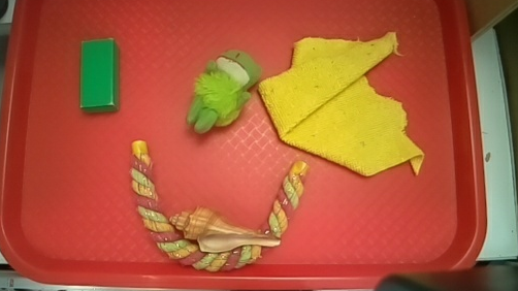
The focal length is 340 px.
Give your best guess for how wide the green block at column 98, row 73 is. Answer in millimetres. ~33 millimetres.
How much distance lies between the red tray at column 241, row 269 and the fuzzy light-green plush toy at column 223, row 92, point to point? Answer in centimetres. ~14.5 centimetres.
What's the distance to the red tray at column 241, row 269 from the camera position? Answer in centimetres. ~28.0 centimetres.
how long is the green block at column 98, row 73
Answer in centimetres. ~6.4 centimetres.
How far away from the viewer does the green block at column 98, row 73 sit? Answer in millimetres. ~288 millimetres.
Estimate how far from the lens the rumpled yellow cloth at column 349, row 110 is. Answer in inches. ~11.8 inches.
